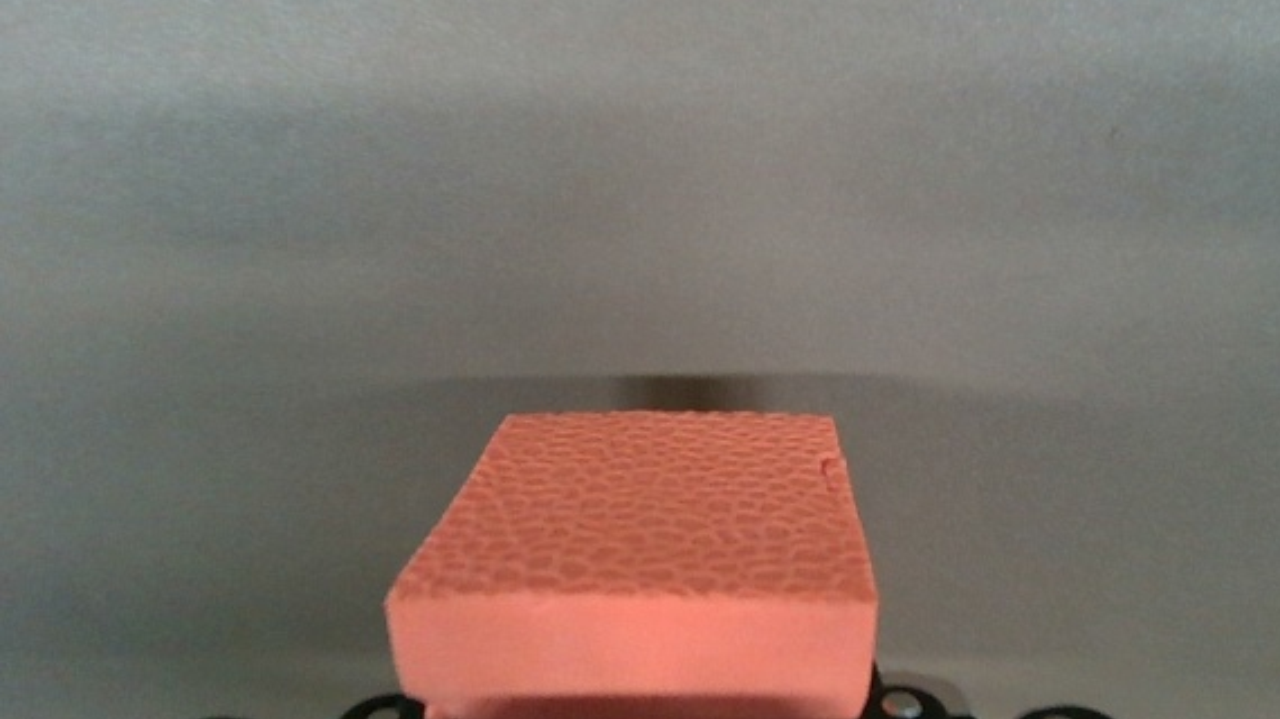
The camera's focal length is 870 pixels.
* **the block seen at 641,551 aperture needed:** 6 centimetres.
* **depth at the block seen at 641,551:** 12 centimetres.
